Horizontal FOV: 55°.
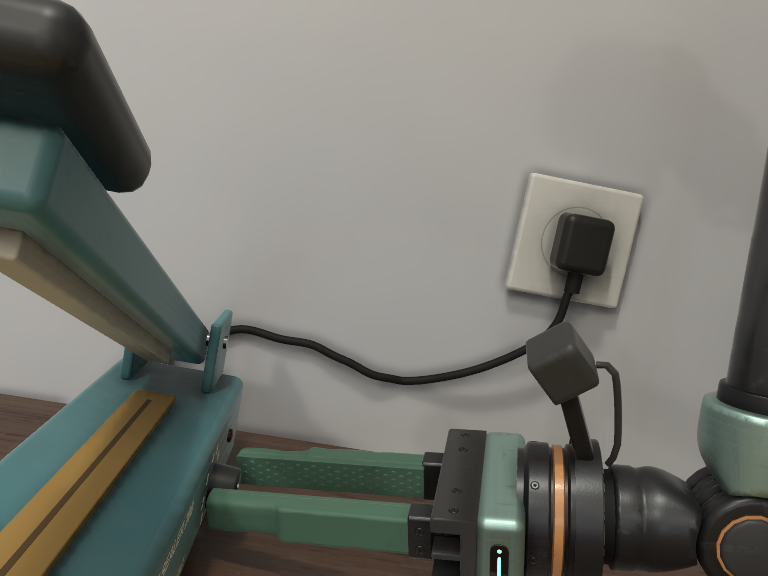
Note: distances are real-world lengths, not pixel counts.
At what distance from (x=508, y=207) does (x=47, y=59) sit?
1.358 feet

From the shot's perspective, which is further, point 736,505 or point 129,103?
point 129,103

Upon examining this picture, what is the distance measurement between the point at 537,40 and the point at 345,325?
0.241 m

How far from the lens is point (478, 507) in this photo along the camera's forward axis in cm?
31.9

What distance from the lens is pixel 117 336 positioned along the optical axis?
0.978 feet

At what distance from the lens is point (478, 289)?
1.757ft

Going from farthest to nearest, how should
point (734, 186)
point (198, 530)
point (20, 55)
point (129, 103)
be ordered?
point (734, 186) > point (129, 103) > point (198, 530) > point (20, 55)

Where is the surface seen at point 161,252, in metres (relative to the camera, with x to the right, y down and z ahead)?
(-0.155, -0.025, 0.513)

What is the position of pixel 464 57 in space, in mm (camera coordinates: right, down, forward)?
(56, -159, 507)

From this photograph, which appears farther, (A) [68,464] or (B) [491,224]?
(B) [491,224]

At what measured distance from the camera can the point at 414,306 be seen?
0.534 meters

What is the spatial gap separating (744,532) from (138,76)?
439mm

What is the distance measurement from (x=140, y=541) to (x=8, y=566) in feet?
0.150

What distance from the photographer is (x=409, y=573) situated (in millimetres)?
386

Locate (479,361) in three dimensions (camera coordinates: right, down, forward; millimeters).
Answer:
(71, 54, 545)

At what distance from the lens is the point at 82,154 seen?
0.184 m

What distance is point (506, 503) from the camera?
0.320 metres

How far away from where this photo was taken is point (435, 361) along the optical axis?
54.2cm

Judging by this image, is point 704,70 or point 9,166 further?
point 704,70

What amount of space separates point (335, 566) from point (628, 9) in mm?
411

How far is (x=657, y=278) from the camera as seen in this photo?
54.5cm

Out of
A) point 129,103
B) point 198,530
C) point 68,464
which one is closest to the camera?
point 68,464

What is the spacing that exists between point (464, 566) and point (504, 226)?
274 mm
